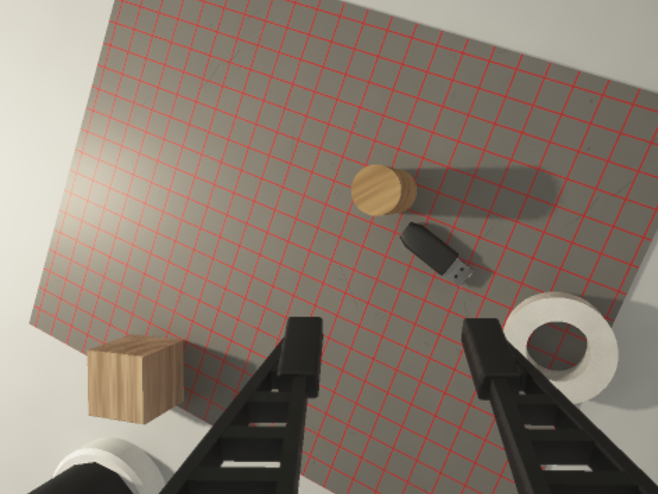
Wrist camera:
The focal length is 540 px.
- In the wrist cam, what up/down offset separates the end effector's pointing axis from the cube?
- Down: 5.8 inches.
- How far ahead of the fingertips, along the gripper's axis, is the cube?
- 6.1 inches.
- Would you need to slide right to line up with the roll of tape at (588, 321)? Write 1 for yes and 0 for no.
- 1
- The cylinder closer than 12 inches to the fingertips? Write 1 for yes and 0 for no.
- 1
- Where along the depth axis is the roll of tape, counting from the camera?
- 11.0 inches.
